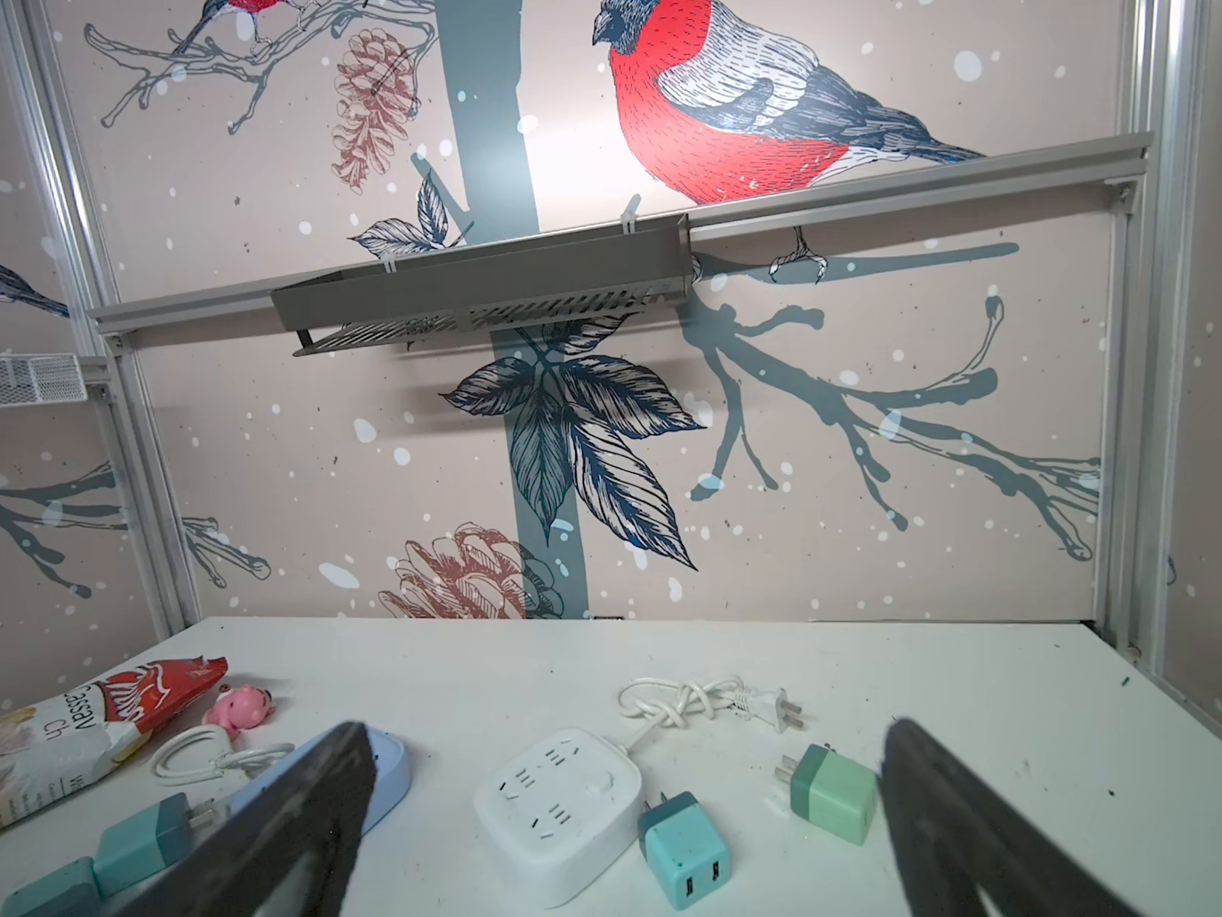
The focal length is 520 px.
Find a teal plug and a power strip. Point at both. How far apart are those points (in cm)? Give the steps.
Teal plug: pixel (687, 854), depth: about 29.7 cm
Power strip: pixel (555, 804), depth: about 33.6 cm
Offset in the image plane: about 8.2 cm
Depth offset = 33.6 - 29.7 = 3.9 cm
Straight-line distance = sqrt(offset in the image plane^2 + depth offset^2) = sqrt(8.2^2 + 3.9^2) = 9.1 cm
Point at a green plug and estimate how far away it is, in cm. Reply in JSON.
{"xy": [835, 788], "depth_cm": 33.0}
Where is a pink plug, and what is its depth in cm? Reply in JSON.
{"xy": [244, 704], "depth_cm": 48.7}
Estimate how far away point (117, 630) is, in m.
0.715
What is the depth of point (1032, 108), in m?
0.477
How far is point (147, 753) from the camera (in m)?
0.478
